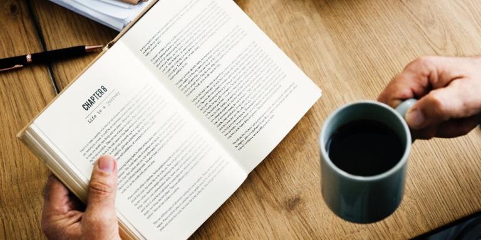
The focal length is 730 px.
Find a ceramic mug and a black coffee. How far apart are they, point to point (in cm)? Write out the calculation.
Ceramic mug: pixel (365, 188), depth ≈ 62.4 cm
Black coffee: pixel (365, 148), depth ≈ 68.3 cm
Gap in the image plane ≈ 3.4 cm
Depth gap = 68.3 - 62.4 = 5.9 cm
Total distance = √(gap in the image plane² + depth gap²) = √(3.4² + 5.9²) = 6.8 cm
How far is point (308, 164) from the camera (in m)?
0.83
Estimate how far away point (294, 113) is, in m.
0.83
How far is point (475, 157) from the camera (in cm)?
81.1
